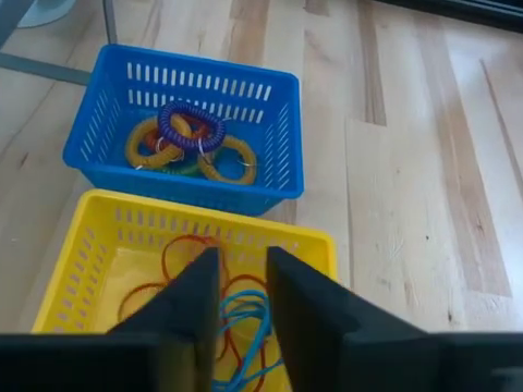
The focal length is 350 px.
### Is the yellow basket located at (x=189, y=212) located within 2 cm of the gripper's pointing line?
No

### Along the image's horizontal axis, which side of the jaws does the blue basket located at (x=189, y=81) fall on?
Left

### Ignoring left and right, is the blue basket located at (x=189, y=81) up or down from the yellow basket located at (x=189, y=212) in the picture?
Up

